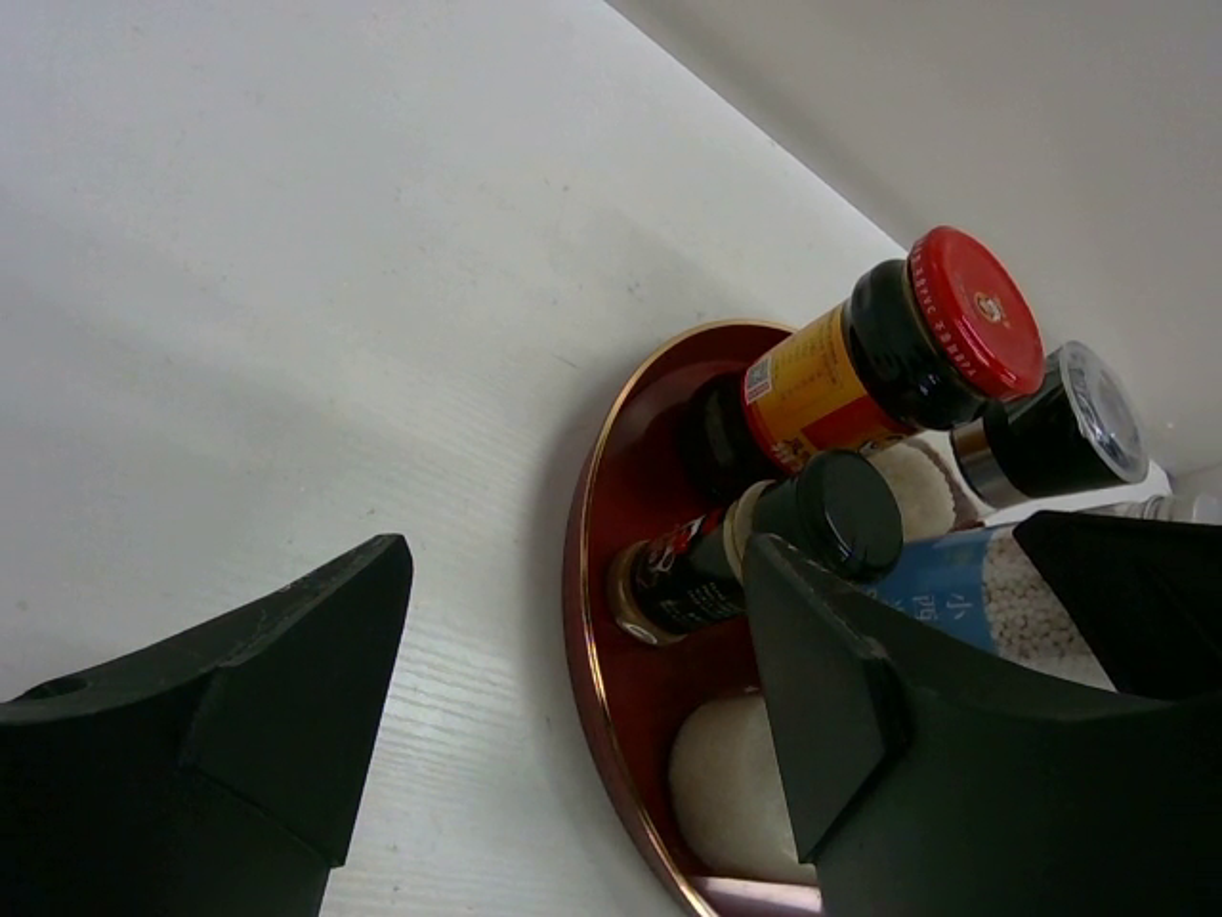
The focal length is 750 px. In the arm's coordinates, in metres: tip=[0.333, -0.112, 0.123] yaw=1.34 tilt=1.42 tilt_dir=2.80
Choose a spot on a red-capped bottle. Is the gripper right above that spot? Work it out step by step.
Red-capped bottle: pixel (930, 339)
Where the gripper would land: (368, 665)
Gap right in the image ≈ 0.122 m
Gap up in the image ≈ 0.094 m
Image right, in the arm's axes = (cos(yaw), sin(yaw)) = (cos(1.34), sin(1.34)) = (0.229, 0.973)
Image up, in the arm's axes = (-sin(yaw), cos(yaw)) = (-0.973, 0.229)
Move = gap right × image right + gap up × image up = 0.122 × (0.229, 0.973) + 0.094 × (-0.973, 0.229) = (-0.064, 0.140) m
Goal = tip + move = (0.333, -0.112) + (-0.064, 0.140) = (0.269, 0.028) m
Length of the move = √((-0.064)² + 0.140²) = 0.154 m
Lined up (within 0.02 m)? 0.154 ≥ 0.02, so no
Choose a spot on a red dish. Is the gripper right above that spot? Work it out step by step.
Red dish: pixel (638, 692)
Where the gripper would land: (368, 665)
Gap right in the image ≈ 0.101 m
Gap up in the image ≈ 0.003 m
Image right, in the arm's axes = (cos(yaw), sin(yaw)) = (cos(1.34), sin(1.34)) = (0.229, 0.973)
Image up, in the arm's axes = (-sin(yaw), cos(yaw)) = (-0.973, 0.229)
Move = gap right × image right + gap up × image up = 0.101 × (0.229, 0.973) + 0.003 × (-0.973, 0.229) = (0.020, 0.099) m
Goal = tip + move = (0.333, -0.112) + (0.020, 0.099) = (0.353, -0.013) m
Length of the move = √(0.020² + 0.099²) = 0.101 m
Lined up (within 0.02 m)? 0.101 ≥ 0.02, so no
